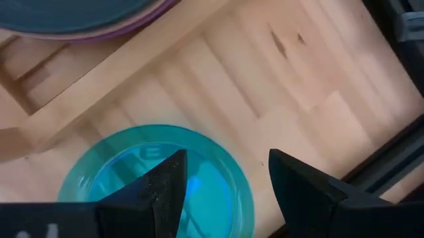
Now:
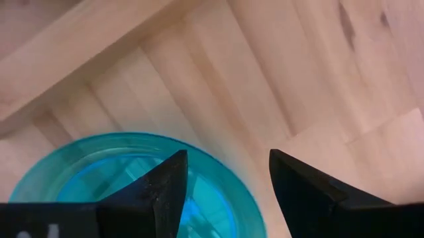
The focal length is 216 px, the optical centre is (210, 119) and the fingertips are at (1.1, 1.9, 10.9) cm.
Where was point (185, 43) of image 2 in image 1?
[180, 68]
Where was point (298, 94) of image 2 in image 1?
[257, 90]
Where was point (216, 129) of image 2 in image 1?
[206, 120]
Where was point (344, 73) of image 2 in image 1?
[284, 74]
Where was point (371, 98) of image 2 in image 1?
[304, 87]
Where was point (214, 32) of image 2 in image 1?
[198, 59]
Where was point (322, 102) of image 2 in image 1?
[274, 94]
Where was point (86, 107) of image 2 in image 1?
[115, 116]
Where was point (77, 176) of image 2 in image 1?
[107, 169]
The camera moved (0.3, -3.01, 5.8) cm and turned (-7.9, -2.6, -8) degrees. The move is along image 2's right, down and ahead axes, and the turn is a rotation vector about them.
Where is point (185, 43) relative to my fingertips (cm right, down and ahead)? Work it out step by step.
Same point in image 1: (180, 68)
Lens distortion: small, but the point shifts too little to triangulate reliably
Depth by eye ≈ 11.6 cm
Right of the camera = (x − centre x) × depth ÷ focal length = (185 − 210) × 11.6 ÷ 216 = -1.3 cm
Down from the camera = (y − centre y) × depth ÷ focal length = (43 − 119) × 11.6 ÷ 216 = -4.1 cm
Offset = (right, down, depth) − fingertips = (-1.3, -4.1, 11.6) − (1.1, 1.9, 10.9) = (-2.4, -6.0, 0.7) cm
Would closing now pinch that exact spot? no
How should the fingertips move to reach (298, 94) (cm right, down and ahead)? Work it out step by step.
Same point in image 1: (257, 90)
Lens distortion: small
Without the rotation = (257, 90) rotated by (7.9, 2.6, 8) degrees = (275, 66)
Parallax in y = 66 − 94 = -28 px
Pixels from centre = 66 − 119 = -53 px
Depth = (focal length × move down − pixels from centre × move ahead) ÷ parallax = (216 × (-3.01) − (-53) × 5.8) ÷ (-28) = (-650.16 − (-307.4)) ÷ (-28) = -342.76 ÷ (-28) = 12.2 cm
Right of the camera = (x − centre x) × depth ÷ focal length = (298 − 210) × 12.2 ÷ 216 = 5.0 cm
Down from the camera = (y − centre y) × depth ÷ focal length = (94 − 119) × 12.2 ÷ 216 = -1.4 cm
Offset = (right, down, depth) − fingertips = (5.0, -1.4, 12.2) − (1.1, 1.9, 10.9) = (3.9, -3.3, 1.3) cm
Would closing now pinch that exact spot? no
